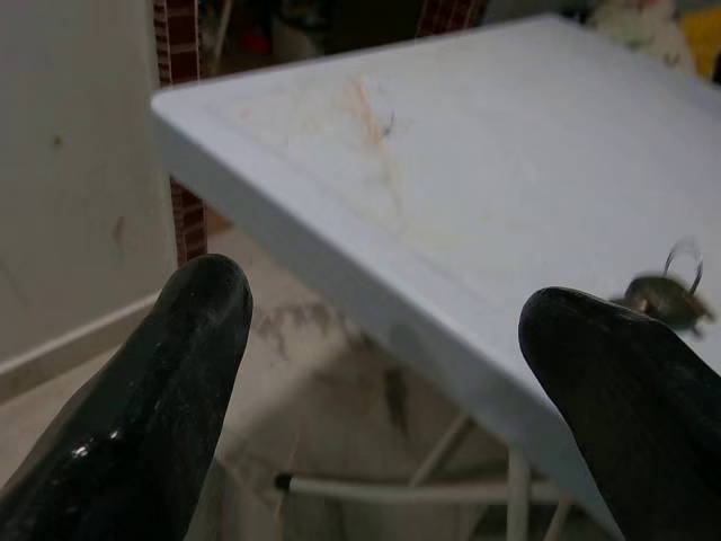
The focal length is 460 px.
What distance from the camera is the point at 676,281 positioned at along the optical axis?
250 millimetres

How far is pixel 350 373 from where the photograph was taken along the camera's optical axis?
98.3cm

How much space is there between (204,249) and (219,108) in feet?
2.230

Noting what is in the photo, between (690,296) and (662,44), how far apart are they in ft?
3.777

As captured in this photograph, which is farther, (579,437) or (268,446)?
(268,446)

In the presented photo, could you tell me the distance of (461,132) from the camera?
36.4cm

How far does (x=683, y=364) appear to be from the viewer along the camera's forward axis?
0.066 m

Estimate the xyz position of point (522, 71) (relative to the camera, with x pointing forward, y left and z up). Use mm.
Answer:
(528, -186, 228)

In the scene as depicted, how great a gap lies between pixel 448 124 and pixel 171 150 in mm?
211

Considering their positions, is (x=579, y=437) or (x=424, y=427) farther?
(x=424, y=427)

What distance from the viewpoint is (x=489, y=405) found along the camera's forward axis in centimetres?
20.7

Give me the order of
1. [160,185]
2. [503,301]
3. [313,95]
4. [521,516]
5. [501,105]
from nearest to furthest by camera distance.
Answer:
[503,301] → [313,95] → [501,105] → [521,516] → [160,185]

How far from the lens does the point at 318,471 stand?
2.747ft

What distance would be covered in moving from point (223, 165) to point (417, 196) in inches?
4.58

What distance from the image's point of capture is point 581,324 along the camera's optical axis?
0.083 m

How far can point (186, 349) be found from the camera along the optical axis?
67 mm

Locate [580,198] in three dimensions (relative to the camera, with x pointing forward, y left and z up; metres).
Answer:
(0.329, -0.158, 0.050)

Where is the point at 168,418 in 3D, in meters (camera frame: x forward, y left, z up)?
(0.061, 0.026, -0.020)

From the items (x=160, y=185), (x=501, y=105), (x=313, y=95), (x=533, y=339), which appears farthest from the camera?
(x=160, y=185)

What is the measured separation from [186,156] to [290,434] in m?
0.705

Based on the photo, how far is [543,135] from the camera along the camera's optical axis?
15.77 inches

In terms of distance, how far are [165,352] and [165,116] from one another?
263mm

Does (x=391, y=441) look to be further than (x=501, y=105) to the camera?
Yes
